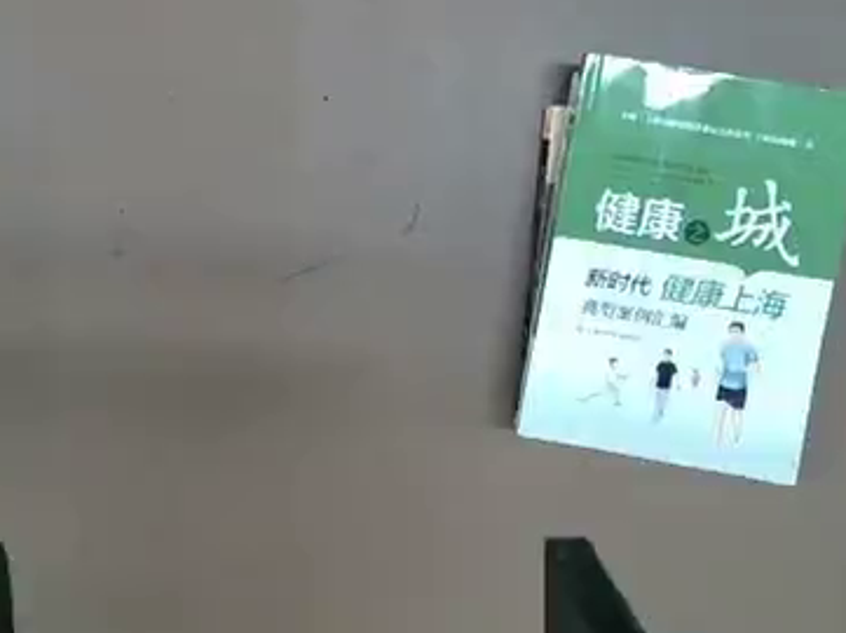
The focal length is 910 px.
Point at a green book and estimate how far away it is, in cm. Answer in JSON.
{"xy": [690, 263], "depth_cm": 55.8}
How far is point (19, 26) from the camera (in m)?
0.601
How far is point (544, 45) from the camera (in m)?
0.585
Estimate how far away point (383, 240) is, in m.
0.601
